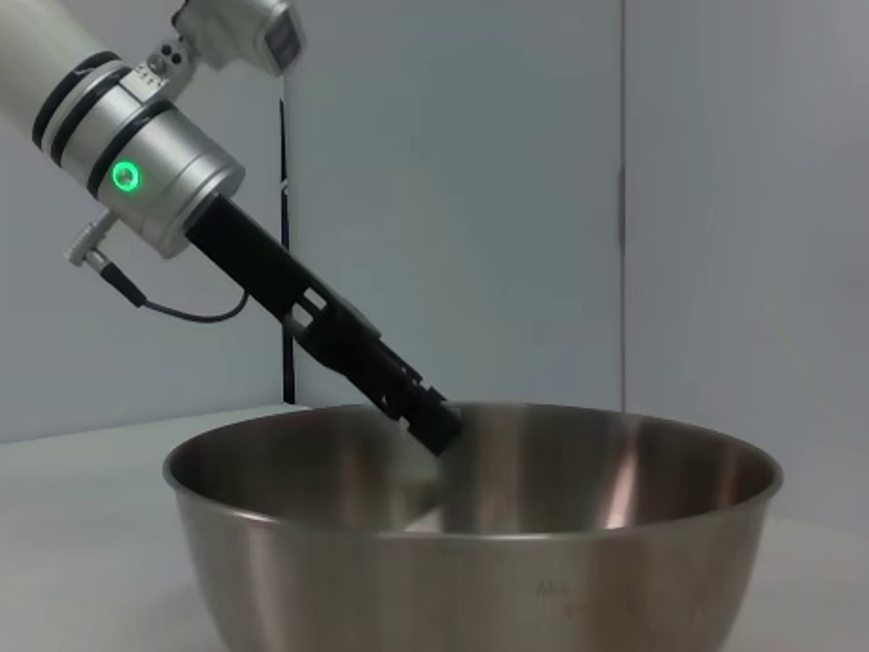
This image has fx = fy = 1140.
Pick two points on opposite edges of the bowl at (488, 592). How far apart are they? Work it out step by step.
Real span ~ 17.7 cm
Opposite edges: (197, 571), (750, 571)
Apparent span = 750 - 197 = 553 px
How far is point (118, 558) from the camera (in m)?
0.607
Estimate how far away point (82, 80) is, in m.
0.492
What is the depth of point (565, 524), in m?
0.484
